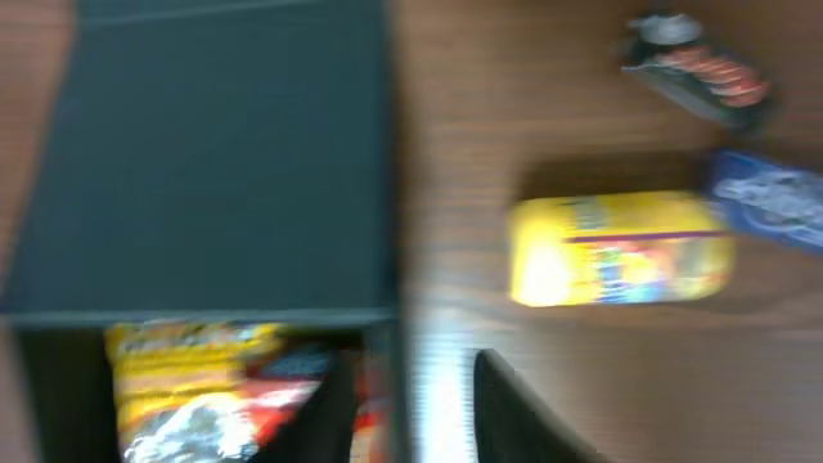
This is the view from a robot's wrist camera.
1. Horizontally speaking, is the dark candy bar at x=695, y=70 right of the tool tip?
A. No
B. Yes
B
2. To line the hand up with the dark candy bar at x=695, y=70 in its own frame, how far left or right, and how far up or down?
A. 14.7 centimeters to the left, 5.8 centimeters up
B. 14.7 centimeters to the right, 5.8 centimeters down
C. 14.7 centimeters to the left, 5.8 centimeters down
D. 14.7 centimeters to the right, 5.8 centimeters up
D
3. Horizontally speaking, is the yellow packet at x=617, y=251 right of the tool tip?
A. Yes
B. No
A
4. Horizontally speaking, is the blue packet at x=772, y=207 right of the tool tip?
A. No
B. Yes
B
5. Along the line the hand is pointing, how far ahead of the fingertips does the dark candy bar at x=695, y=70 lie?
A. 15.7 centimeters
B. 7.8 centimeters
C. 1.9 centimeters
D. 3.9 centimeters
A
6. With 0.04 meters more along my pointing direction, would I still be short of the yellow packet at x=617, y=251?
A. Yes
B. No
A
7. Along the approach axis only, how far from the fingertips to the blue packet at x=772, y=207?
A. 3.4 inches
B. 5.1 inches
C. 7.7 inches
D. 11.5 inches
B
